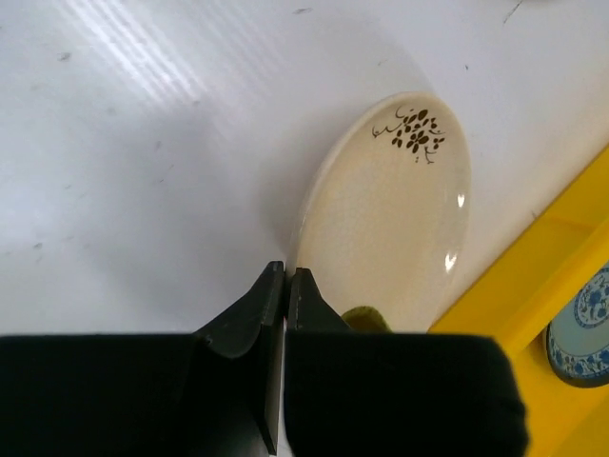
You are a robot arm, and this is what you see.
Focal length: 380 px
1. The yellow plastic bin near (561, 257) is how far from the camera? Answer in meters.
0.225 m
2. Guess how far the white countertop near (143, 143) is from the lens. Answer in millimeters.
178 mm
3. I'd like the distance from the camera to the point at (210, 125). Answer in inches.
7.3 in
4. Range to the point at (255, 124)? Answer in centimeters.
19.2 cm
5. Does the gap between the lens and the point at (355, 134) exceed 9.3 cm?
Yes
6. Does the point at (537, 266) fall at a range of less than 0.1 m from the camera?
No
